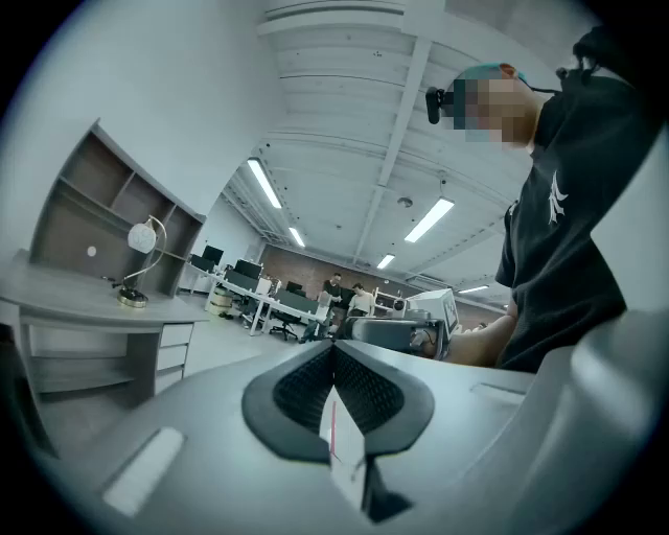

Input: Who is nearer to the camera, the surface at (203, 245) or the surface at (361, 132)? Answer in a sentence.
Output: Of the surface at (203, 245) and the surface at (361, 132), nearest the camera position is the surface at (361, 132).
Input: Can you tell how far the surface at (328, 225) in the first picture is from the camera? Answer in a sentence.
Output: The distance from the camera to the surface at (328, 225) in the first picture is 397 centimeters.
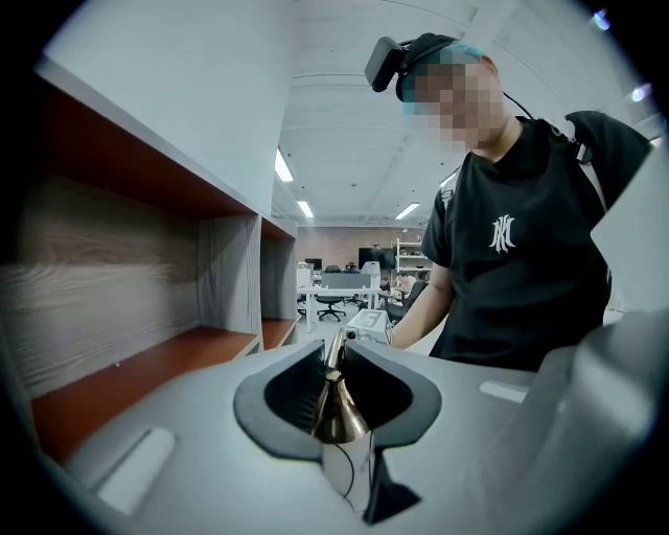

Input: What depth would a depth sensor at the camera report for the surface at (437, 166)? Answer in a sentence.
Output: The distance from the camera to the surface at (437, 166) comes out to 228 centimeters.
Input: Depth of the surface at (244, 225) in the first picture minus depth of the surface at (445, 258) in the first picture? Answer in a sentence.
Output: From the camera, the surface at (244, 225) in the first picture is more distant than the surface at (445, 258) in the first picture by 131 centimeters.
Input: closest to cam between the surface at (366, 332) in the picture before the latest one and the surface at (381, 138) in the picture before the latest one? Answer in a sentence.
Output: Of the surface at (366, 332) in the picture before the latest one and the surface at (381, 138) in the picture before the latest one, the one in front from the camera's view is the surface at (366, 332) in the picture before the latest one.
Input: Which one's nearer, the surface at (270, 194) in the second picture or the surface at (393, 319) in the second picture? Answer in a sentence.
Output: Between the surface at (270, 194) in the second picture and the surface at (393, 319) in the second picture, the lens is nearest to the surface at (270, 194) in the second picture.
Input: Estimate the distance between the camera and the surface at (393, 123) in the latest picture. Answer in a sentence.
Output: From where the picture was taken, the surface at (393, 123) in the latest picture is about 152 centimeters away.
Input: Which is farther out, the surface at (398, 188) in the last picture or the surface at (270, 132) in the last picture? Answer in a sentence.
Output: Between the surface at (270, 132) in the last picture and the surface at (398, 188) in the last picture, the one that lies farther from the camera is the surface at (398, 188) in the last picture.
